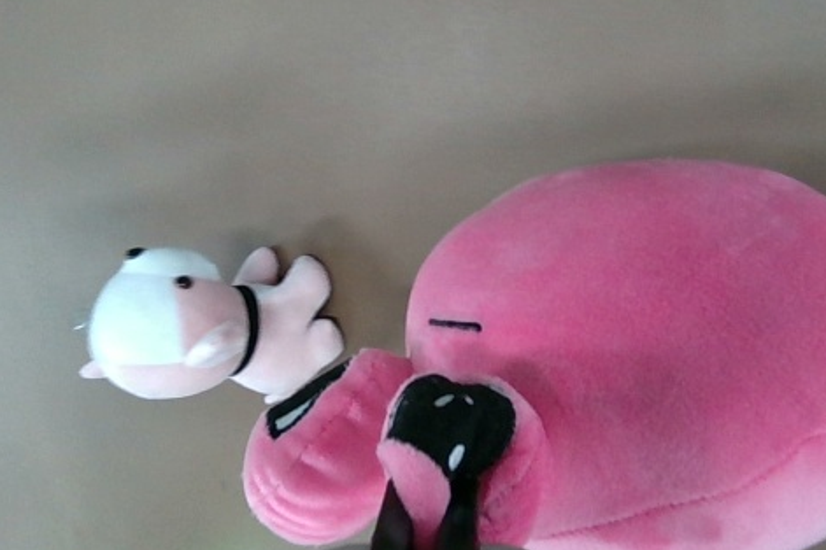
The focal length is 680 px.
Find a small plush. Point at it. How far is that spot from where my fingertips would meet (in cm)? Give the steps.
Where the fingertips would meet: at (433, 514), depth ≈ 16.4 cm
Small plush: at (176, 330), depth ≈ 46.3 cm
Forward = object depth − fingertip depth = 46.3 − 16.4 = 29.9 cm
Right of the fingertips ≈ -19.6 cm
Down from the fingertips ≈ -1.7 cm
Distance = √(forward² + right² + down²) = √(29.9² + (-19.6)² + (-1.7)²) = 35.8 cm
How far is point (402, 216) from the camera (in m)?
0.512
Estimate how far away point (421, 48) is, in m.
0.459
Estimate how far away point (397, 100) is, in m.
0.483
